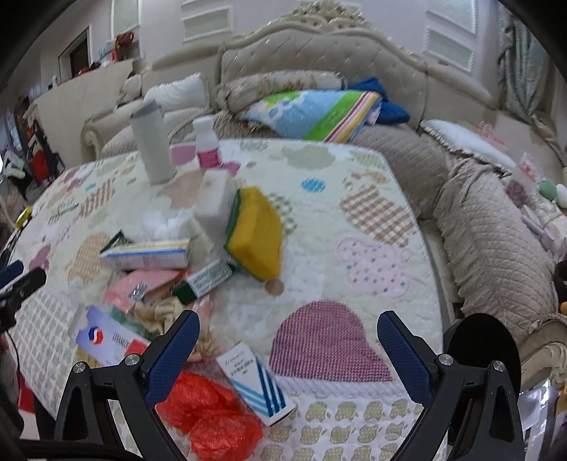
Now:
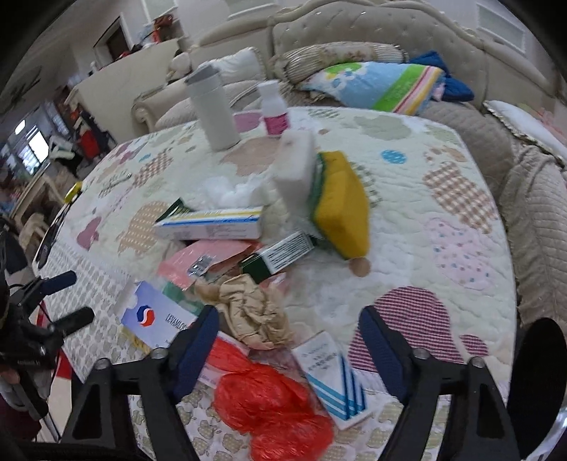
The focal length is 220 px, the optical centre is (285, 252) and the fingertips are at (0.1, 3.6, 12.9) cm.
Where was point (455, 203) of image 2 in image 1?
[370, 223]
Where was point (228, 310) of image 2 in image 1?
[162, 328]
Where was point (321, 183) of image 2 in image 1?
[236, 217]
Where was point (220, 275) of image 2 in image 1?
[155, 299]
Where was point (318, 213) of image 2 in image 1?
[230, 244]
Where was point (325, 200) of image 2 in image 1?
[237, 232]
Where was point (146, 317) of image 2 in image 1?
[96, 336]
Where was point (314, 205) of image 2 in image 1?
[228, 237]
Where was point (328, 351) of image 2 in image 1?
[246, 358]
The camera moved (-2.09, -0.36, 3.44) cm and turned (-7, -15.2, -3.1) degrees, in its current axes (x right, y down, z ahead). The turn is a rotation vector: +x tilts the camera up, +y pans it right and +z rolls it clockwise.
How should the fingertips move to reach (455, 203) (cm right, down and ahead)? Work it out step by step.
Match in image 1: (370, 223)
Lens distortion: too large to triangulate
Estimated depth ≈ 21.8 cm
Right of the camera ≈ 22.3 cm
Down from the camera ≈ -6.4 cm
From the fingertips = (right, down, depth) − fingertips = (22.3, -6.4, 21.8) − (0.1, 3.6, 12.9) = (22.2, -10.0, 8.9) cm
Would the fingertips close on that exact spot? no
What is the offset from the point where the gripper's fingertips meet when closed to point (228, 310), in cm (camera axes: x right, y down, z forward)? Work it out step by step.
Match in image 1: (162, 328)
Lens distortion: too large to triangulate
Estimated depth ≈ 16.6 cm
Right of the camera ≈ -4.5 cm
Down from the camera ≈ 4.7 cm
From the fingertips = (right, down, depth) − fingertips = (-4.5, 4.7, 16.6) − (0.1, 3.6, 12.9) = (-4.6, 1.1, 3.7) cm
Would the fingertips close on that exact spot? no
